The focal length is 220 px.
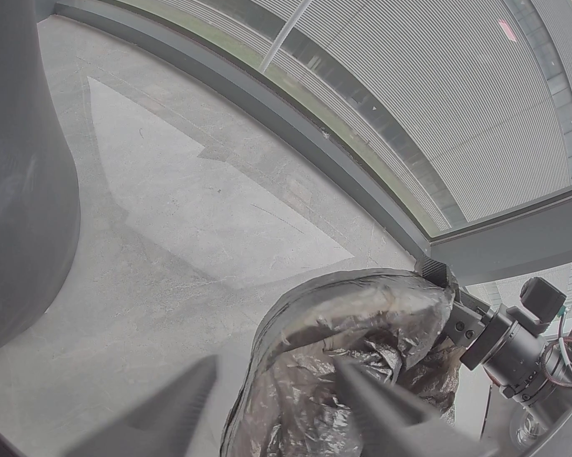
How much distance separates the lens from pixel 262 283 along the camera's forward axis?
33.7 cm

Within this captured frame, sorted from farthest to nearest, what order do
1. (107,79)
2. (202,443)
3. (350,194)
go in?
(350,194)
(107,79)
(202,443)

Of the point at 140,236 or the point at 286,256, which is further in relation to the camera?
the point at 286,256

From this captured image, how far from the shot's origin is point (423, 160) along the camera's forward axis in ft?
1.543

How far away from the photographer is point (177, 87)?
0.349 m

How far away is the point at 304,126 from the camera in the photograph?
1.476ft

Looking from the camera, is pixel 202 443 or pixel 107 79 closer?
pixel 202 443

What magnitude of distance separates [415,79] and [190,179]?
453mm

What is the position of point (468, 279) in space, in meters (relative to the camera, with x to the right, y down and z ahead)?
(0.530, 0.135, 0.504)

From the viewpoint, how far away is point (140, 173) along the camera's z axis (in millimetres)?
280

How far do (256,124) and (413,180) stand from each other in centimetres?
42.0

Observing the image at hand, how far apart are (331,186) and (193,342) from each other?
1.360ft

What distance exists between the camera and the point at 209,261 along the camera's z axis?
0.303m

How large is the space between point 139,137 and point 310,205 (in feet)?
1.105

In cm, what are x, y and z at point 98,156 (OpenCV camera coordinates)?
(-27.9, -11.7, 25.0)

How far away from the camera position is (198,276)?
0.287 meters

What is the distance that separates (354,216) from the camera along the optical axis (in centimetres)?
51.0

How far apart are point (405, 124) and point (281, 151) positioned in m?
0.280

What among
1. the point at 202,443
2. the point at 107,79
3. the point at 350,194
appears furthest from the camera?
the point at 350,194

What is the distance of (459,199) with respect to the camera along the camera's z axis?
1.658ft

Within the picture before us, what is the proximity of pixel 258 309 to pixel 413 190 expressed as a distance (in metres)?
0.514

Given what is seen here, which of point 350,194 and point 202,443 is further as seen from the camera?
point 350,194

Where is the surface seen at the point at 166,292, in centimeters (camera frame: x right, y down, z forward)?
(-16.1, 8.5, 25.7)
